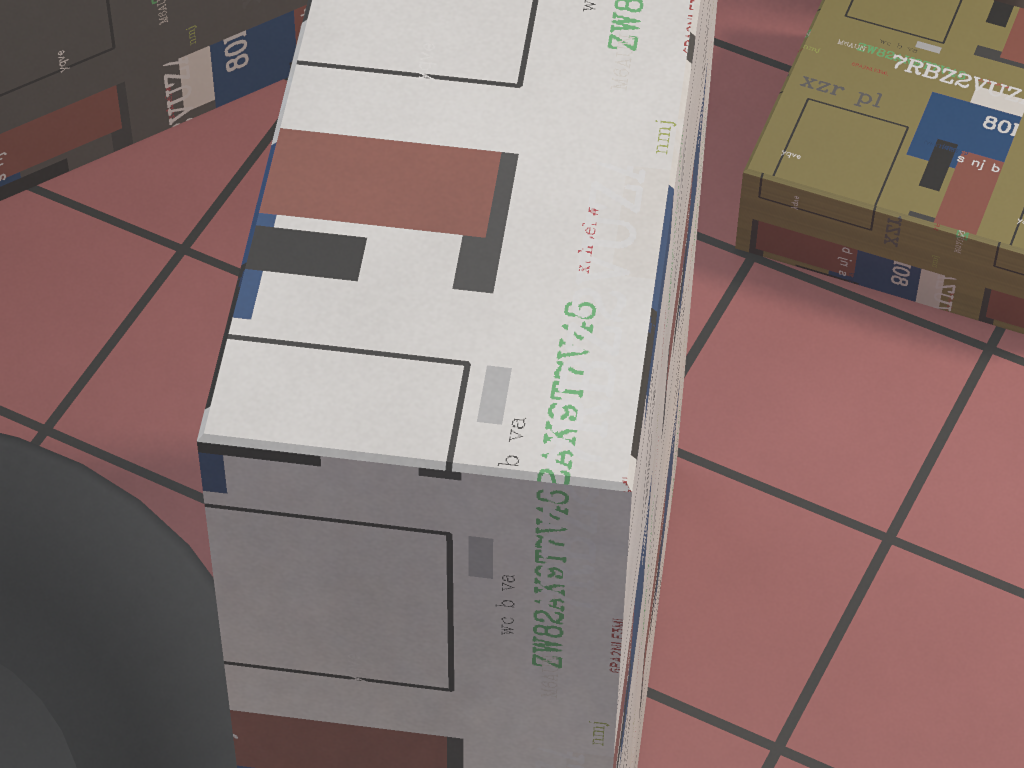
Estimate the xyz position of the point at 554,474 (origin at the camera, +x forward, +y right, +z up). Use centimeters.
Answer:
(37.6, 0.5, -1.1)

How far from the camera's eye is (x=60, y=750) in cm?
59.3

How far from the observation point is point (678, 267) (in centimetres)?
47.5

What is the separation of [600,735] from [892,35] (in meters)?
0.300

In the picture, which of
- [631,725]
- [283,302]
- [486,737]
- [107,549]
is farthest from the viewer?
[107,549]

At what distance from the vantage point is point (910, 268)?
2.169ft

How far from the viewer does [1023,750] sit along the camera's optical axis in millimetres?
599

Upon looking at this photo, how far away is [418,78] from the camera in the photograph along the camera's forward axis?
418 mm

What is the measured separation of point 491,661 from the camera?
411 millimetres

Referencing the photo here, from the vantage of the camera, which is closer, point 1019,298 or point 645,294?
point 645,294

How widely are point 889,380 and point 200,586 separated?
0.162m

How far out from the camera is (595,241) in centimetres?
40.0

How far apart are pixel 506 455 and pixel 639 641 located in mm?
126

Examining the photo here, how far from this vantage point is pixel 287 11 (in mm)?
693

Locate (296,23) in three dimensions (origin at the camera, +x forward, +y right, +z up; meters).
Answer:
(0.697, -0.050, 0.084)

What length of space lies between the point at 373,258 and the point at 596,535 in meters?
0.048

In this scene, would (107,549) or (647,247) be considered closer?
(647,247)

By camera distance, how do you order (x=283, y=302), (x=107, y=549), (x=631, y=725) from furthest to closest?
(x=107, y=549) > (x=631, y=725) > (x=283, y=302)

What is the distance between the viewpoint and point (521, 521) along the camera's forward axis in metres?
0.384

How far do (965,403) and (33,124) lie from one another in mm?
216

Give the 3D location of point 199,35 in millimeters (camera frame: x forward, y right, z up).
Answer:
(682, -71, 79)

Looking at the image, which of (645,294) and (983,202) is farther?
(983,202)

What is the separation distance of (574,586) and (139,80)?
317mm
